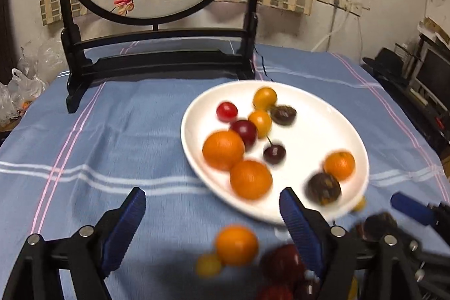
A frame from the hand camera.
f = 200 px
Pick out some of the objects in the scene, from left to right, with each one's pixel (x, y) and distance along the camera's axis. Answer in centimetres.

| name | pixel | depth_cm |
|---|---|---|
| white plastic bag | [52, 60] | 75.4 |
| yellow cherry tomato | [207, 265] | 14.5 |
| orange fruit | [223, 149] | 20.3 |
| red cherry tomato | [226, 111] | 27.9 |
| orange fruit | [235, 245] | 14.7 |
| dark cherry | [247, 130] | 23.5 |
| orange fruit | [250, 179] | 18.1 |
| orange fruit | [260, 118] | 26.0 |
| orange fruit | [265, 97] | 30.2 |
| dark cherry | [275, 153] | 22.5 |
| dark cherry | [283, 264] | 13.4 |
| dark cherry | [284, 115] | 28.5 |
| white plate | [318, 129] | 29.3 |
| orange fruit | [341, 164] | 20.5 |

